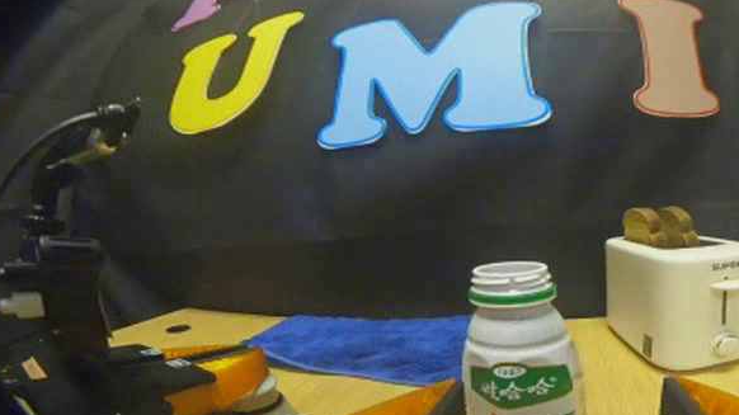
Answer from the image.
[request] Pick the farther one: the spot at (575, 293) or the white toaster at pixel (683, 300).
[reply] The spot at (575, 293), it's more distant.
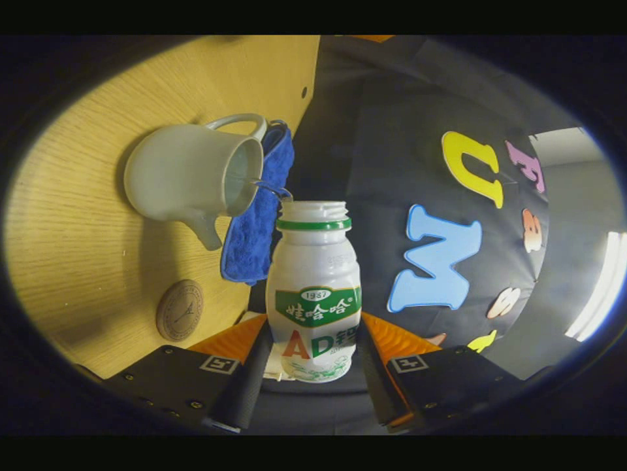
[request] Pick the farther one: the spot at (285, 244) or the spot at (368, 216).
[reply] The spot at (368, 216), it's more distant.
